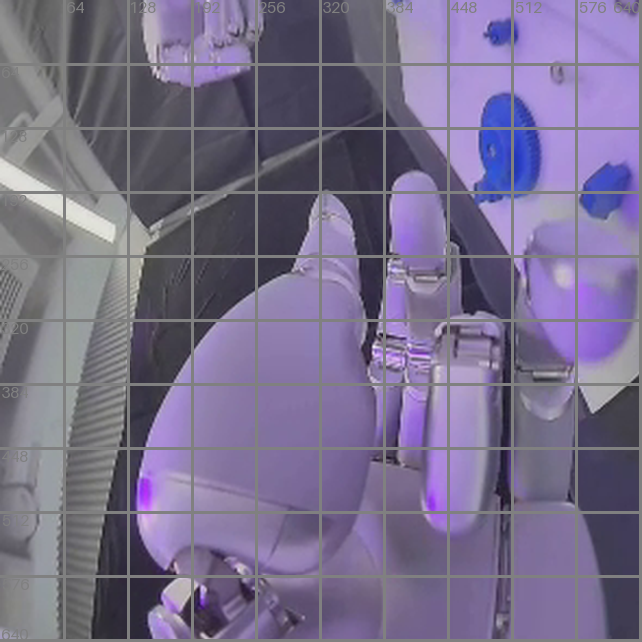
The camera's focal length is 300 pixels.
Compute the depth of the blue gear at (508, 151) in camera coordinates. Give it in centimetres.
15.4cm
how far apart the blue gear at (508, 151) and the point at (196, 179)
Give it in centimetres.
141.5cm
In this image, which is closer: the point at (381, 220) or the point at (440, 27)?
the point at (440, 27)
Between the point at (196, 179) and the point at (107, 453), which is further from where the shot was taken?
the point at (196, 179)
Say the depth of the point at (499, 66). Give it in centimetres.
15.1cm
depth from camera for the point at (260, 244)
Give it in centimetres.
108.6cm
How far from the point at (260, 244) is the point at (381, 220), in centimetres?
46.4cm
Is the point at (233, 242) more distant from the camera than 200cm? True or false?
false
